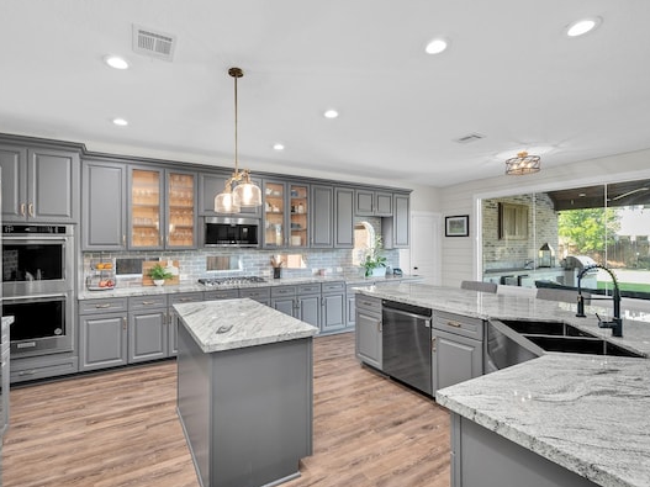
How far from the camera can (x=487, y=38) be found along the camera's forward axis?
7.02ft

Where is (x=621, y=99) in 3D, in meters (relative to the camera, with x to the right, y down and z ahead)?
(2.50, -1.23, 3.07)

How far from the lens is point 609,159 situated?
493 cm

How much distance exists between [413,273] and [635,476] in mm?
6166

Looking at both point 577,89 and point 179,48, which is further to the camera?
point 577,89

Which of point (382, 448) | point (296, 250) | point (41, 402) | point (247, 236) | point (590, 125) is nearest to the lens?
point (382, 448)

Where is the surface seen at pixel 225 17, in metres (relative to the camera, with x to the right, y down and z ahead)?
(-0.56, -1.26, 1.85)

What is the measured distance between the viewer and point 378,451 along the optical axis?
2329 mm

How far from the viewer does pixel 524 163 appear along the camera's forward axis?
13.0ft

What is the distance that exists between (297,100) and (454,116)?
156cm

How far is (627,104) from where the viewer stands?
10.4ft

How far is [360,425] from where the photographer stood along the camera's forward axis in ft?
8.69

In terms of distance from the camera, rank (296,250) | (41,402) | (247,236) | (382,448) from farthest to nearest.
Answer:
(296,250)
(247,236)
(41,402)
(382,448)

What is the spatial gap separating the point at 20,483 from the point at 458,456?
8.05ft

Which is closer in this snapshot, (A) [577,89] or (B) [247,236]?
(A) [577,89]

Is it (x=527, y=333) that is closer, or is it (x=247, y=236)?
(x=527, y=333)

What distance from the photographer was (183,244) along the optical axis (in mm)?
4228

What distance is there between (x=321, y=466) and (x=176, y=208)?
341cm

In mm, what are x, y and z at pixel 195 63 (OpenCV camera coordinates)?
(-904, -1246, 2269)

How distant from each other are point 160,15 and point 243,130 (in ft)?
5.93

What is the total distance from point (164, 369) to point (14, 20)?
129 inches

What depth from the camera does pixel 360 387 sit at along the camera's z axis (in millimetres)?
3333

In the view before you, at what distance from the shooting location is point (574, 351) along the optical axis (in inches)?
80.4
